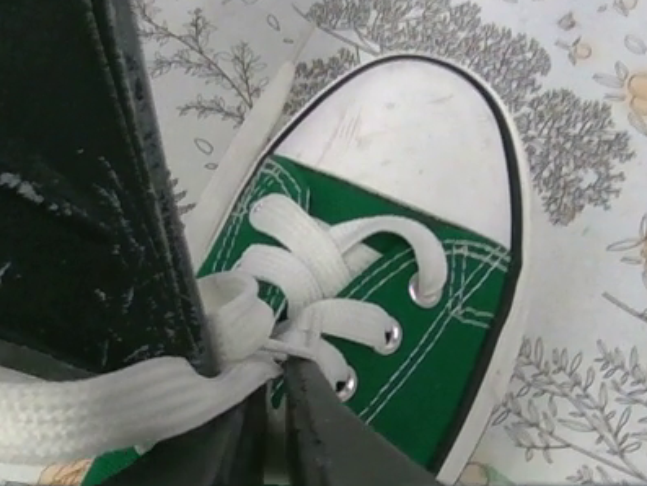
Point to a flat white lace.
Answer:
[69, 408]

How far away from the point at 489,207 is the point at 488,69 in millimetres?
84

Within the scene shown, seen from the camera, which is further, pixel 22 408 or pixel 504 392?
pixel 504 392

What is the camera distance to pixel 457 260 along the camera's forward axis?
18.6cm

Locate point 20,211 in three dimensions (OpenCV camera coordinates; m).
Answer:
(-0.041, -0.004, 0.092)

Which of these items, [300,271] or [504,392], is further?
[504,392]

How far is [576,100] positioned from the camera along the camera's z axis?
25.0 cm

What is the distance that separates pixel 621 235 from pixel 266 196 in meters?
0.116

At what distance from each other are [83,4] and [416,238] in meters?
0.109

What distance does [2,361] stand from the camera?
99 millimetres

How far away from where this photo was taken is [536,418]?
0.672ft

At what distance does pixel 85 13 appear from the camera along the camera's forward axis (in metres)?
0.092

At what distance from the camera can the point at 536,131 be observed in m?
0.246

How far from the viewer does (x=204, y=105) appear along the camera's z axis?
261 mm

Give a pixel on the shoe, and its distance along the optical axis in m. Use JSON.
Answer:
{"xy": [429, 341], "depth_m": 0.180}

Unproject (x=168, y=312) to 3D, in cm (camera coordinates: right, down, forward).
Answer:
(-2.5, 1.1, 11.2)

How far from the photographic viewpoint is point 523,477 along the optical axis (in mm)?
198

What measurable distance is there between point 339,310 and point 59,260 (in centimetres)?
8.2

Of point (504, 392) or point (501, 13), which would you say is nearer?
point (504, 392)
